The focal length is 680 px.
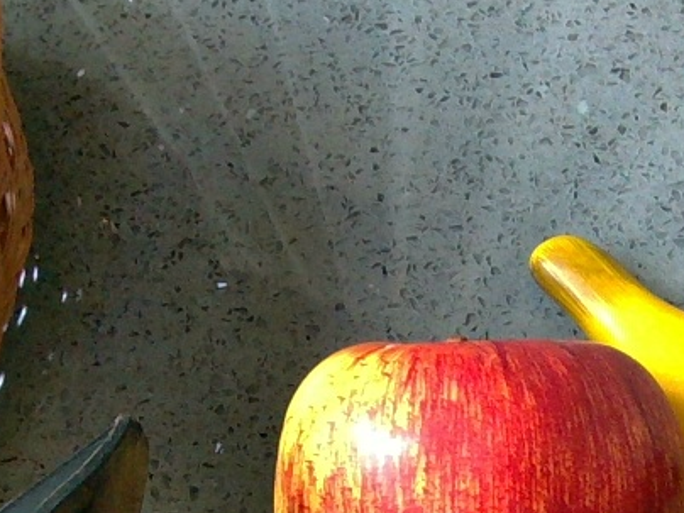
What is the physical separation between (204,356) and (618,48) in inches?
5.74

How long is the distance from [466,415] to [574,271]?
0.255 ft

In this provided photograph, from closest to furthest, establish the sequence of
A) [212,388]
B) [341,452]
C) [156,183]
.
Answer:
1. [341,452]
2. [212,388]
3. [156,183]

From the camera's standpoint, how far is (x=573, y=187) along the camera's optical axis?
0.18 m

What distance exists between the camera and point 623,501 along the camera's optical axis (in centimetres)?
9.5

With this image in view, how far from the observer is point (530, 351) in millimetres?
108

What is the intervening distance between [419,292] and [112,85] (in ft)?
0.37

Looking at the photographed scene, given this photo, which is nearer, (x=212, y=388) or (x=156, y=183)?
(x=212, y=388)

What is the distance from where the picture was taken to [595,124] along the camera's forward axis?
0.621 ft

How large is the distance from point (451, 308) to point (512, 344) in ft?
0.21

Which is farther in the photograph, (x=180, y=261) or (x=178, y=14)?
(x=178, y=14)

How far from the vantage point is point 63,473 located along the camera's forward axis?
83 mm

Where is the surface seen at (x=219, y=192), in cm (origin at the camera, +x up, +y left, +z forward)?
(1.8, 3.5, 19.3)

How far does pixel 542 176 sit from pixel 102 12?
0.473 ft

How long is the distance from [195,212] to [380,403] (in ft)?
0.35

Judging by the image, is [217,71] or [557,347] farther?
[217,71]

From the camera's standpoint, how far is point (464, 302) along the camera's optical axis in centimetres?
17.7

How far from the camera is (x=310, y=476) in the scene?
0.11m

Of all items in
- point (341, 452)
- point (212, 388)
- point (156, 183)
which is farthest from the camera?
point (156, 183)

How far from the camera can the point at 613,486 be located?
0.10 m

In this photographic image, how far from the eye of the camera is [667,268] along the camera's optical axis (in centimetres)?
17.4

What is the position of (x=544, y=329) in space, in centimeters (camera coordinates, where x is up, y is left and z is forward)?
(-1.9, -5.2, 17.3)

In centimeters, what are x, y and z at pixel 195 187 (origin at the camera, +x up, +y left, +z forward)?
(2.0, 4.2, 19.4)
